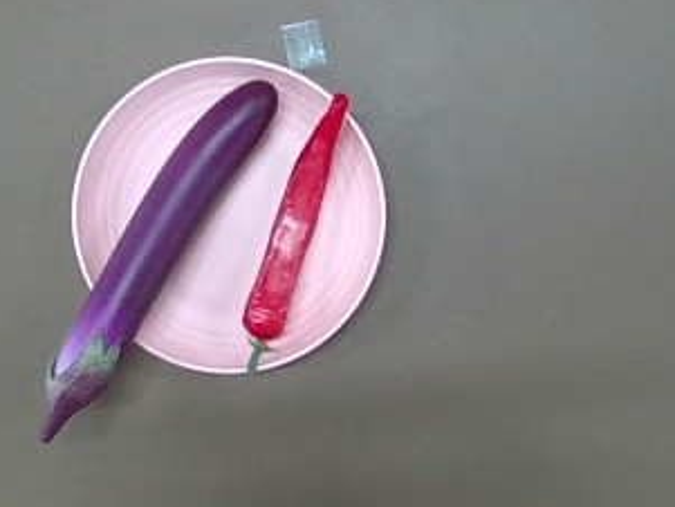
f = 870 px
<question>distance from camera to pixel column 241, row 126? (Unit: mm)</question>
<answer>522 millimetres</answer>
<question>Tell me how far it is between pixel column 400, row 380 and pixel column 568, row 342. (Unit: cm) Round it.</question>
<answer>11 centimetres</answer>
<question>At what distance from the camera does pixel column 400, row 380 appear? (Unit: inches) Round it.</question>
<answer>22 inches</answer>
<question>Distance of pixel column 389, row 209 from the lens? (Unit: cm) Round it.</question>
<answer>56 centimetres</answer>
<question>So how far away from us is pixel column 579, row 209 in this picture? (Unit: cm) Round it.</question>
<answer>55 centimetres</answer>
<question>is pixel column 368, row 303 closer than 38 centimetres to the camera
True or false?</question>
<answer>False</answer>
